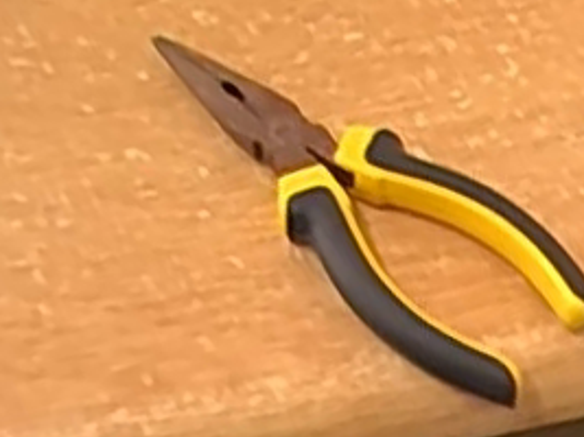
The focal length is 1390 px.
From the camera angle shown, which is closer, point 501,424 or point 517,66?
point 501,424

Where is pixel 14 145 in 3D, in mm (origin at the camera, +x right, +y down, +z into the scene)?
(-82, -22, 428)

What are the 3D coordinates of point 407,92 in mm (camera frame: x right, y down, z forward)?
(36, -39, 438)

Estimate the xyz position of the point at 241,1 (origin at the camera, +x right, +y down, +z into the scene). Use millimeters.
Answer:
(-16, -70, 460)

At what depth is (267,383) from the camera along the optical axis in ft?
1.248

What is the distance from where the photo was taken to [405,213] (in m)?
0.406

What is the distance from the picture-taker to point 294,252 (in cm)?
40.0

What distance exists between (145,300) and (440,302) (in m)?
0.083

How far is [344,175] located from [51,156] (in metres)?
0.089

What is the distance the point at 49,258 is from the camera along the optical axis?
406mm

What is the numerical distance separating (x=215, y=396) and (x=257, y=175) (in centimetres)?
7.2

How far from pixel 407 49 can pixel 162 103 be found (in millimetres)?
80

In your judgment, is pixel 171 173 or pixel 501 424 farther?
pixel 171 173

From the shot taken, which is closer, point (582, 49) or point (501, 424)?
point (501, 424)

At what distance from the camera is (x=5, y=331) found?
393mm

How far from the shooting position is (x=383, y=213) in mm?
407

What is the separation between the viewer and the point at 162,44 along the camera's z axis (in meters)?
0.445

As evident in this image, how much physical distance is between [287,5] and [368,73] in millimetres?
39

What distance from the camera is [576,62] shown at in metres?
0.439

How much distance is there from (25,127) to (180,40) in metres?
0.056
